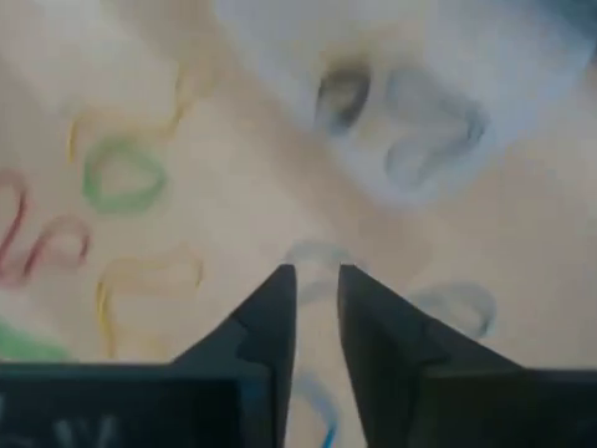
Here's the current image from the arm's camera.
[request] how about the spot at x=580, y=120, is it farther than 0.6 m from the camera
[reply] No.
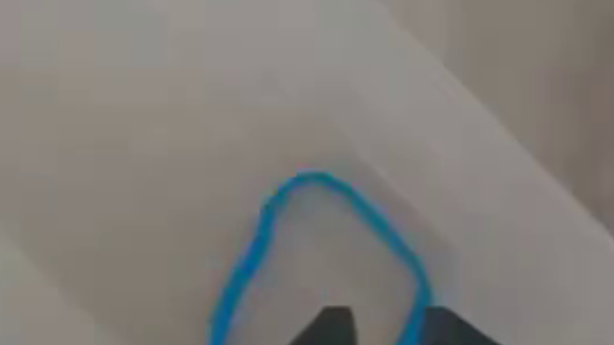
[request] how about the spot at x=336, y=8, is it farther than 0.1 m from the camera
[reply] Yes.
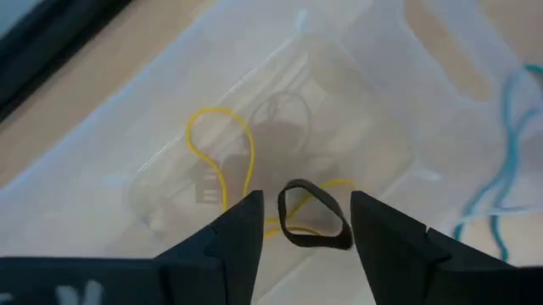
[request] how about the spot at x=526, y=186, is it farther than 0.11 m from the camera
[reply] Yes.
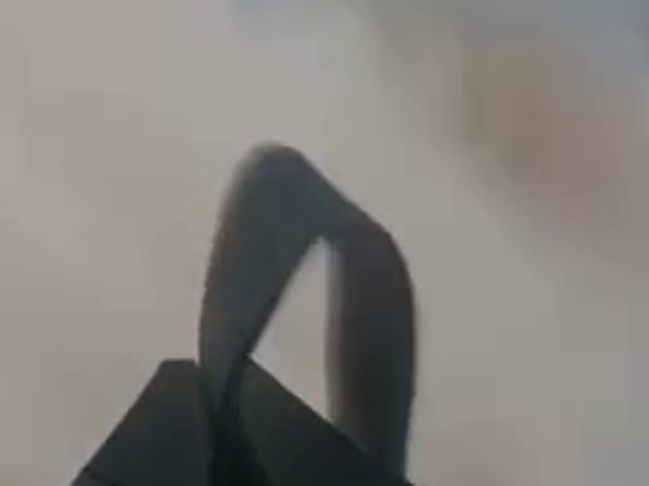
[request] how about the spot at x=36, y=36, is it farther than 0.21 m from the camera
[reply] Yes.
